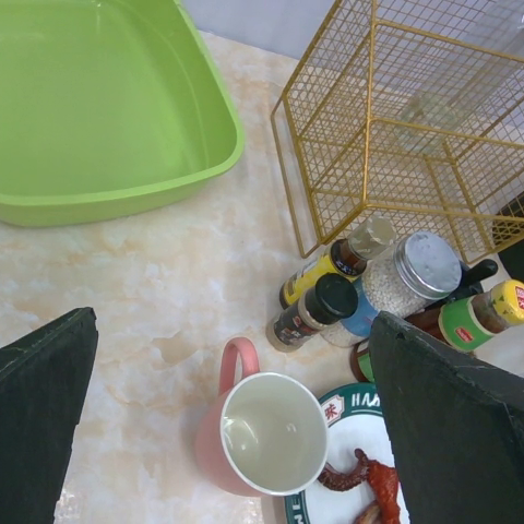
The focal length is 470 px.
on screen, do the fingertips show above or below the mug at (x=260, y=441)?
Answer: The fingertips appear above the mug at (x=260, y=441) in the image.
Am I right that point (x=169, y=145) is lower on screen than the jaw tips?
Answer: No.
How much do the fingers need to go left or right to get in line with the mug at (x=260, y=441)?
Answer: Something like 27 mm to the right.
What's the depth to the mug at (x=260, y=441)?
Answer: Its depth is about 398 mm.
